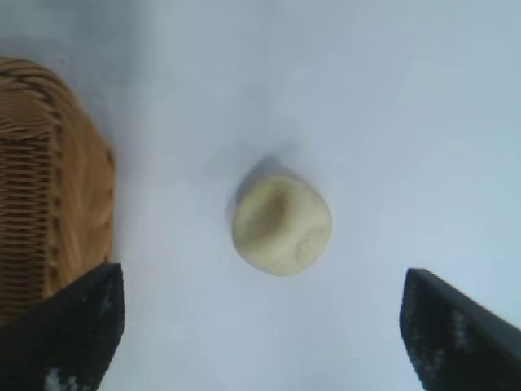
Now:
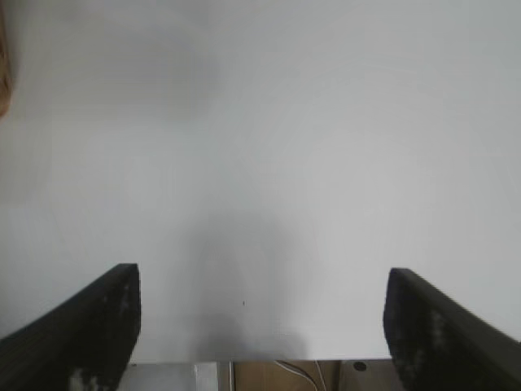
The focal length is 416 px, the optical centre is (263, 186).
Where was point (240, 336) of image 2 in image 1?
out of view
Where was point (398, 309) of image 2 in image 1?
on the gripper
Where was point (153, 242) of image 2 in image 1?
out of view
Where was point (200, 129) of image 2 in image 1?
out of view
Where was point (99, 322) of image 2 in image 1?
on the gripper
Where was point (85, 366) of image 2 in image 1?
on the gripper
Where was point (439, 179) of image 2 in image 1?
out of view
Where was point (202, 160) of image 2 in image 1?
out of view
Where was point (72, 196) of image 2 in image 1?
out of view
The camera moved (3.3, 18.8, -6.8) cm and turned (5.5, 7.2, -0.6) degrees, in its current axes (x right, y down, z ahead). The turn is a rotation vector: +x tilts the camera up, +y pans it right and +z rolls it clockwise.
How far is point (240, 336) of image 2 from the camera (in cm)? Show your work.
In image 1: out of view, so can't triangulate
Depth by eye: about 30.5 cm
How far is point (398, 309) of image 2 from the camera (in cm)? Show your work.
In image 1: it moves with the camera, so can't triangulate
Depth by eye: about 11.2 cm
